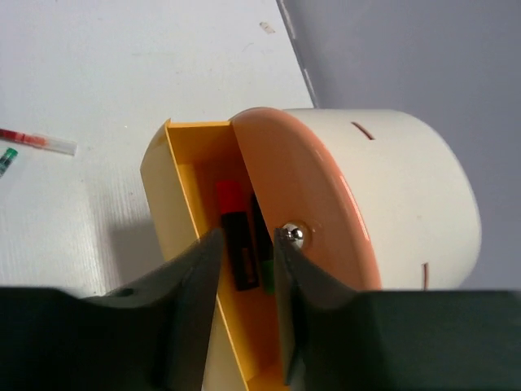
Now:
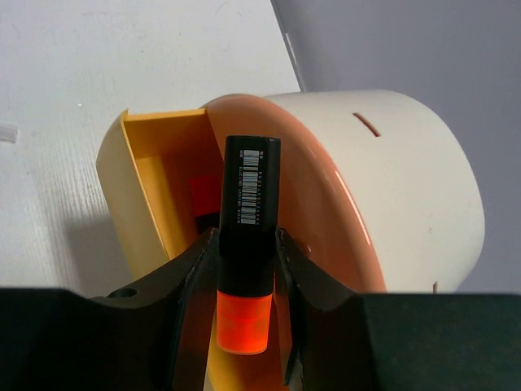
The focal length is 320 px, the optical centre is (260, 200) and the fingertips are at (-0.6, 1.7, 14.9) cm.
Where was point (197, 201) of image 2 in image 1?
[223, 202]
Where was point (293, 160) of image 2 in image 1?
[303, 163]
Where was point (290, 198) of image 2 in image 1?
[300, 195]
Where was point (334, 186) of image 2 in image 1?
[337, 184]
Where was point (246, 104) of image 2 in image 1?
[265, 115]
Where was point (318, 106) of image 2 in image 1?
[324, 117]
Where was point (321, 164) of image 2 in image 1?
[326, 165]
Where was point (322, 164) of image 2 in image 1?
[327, 165]
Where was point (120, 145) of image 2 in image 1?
[163, 149]
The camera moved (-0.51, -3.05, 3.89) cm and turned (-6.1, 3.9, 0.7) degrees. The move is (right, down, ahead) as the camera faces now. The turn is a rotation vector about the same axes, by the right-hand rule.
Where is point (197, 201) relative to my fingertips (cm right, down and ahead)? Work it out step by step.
Match in image 1: (223, 202)
Lens distortion: small
With the camera's turn undone = (223, 202) rotated by (6.1, -3.9, -0.7) degrees = (200, 168)
Parallax in y = 168 - 201 = -33 px
Pixels from centre = 168 - 200 = -32 px
Depth = (focal length × move down - pixels from centre × move ahead) / parallax = (320 × (-3.05) - (-32) × 3.89) / (-33) = (-976 - (-124.48)) / (-33) = -851.52 / (-33) = 25.8 cm
Right of the camera = (x - centre x) × depth / focal length = (197 - 260) × 25.8 / 320 = -5.1 cm
Down from the camera = (y - centre y) × depth / focal length = (201 - 200) × 25.8 / 320 = 0.1 cm
From the fingertips = (right, down, depth) - fingertips = (-5.1, 0.1, 25.8) - (-0.6, 1.7, 14.9) = (-4.5, -1.6, 10.9) cm
If I closed now, would that point be between the fingertips? no
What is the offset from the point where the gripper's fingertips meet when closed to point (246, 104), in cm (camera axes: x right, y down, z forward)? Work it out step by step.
Match in image 1: (265, 115)
Lens distortion: small
With the camera's turn undone = (265, 115) rotated by (6.1, -3.9, -0.7) degrees = (242, 77)
Parallax in y = 77 - 104 = -27 px
Pixels from centre = 77 - 200 = -123 px
Depth = (focal length × move down - pixels from centre × move ahead) / parallax = (320 × (-3.05) - (-123) × 3.89) / (-27) = (-976 - (-478.47)) / (-27) = -497.53 / (-27) = 18.4 cm
Right of the camera = (x - centre x) × depth / focal length = (246 - 260) × 18.4 / 320 = -0.8 cm
Down from the camera = (y - centre y) × depth / focal length = (104 - 200) × 18.4 / 320 = -5.5 cm
From the fingertips = (right, down, depth) - fingertips = (-0.8, -5.5, 18.4) - (-0.6, 1.7, 14.9) = (-0.2, -7.2, 3.5) cm
If I closed now, would that point be between the fingertips? no
